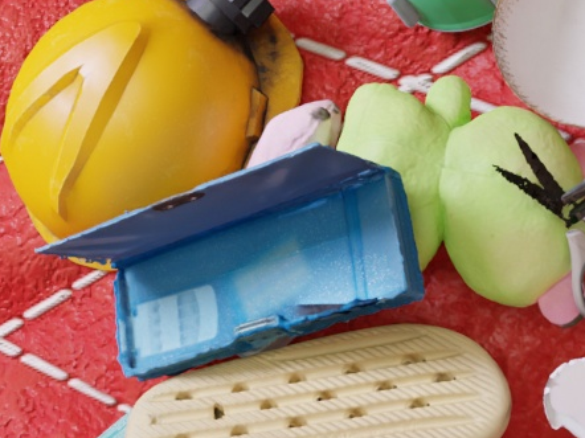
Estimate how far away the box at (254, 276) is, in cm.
78.1
